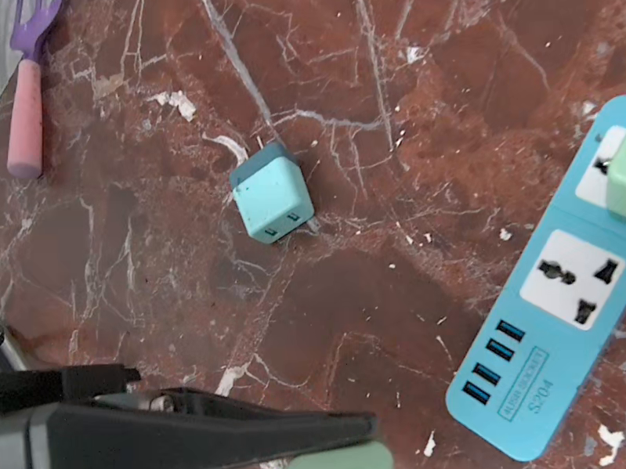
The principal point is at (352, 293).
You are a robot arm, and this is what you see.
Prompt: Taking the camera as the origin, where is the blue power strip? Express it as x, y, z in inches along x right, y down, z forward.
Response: (3.8, 0.0, 9.5)

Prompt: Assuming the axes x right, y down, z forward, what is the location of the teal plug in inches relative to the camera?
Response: (-1.7, -2.4, 12.8)

